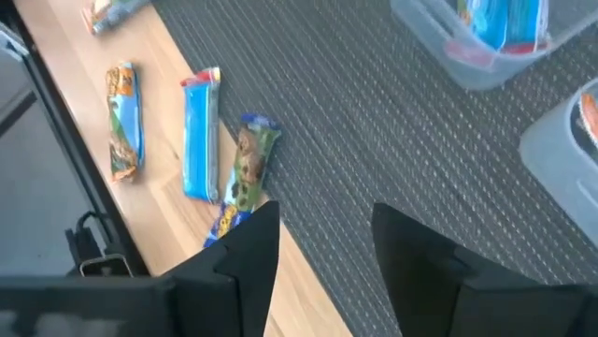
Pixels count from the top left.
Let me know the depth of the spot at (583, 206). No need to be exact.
I'd estimate 20 cm.
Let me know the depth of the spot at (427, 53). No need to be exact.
I'd estimate 25 cm.
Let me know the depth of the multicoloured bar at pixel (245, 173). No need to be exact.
I'd estimate 26 cm.
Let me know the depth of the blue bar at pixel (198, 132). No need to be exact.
I'd estimate 28 cm.
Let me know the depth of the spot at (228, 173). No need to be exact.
I'd estimate 29 cm.
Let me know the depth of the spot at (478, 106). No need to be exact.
I'd estimate 23 cm.
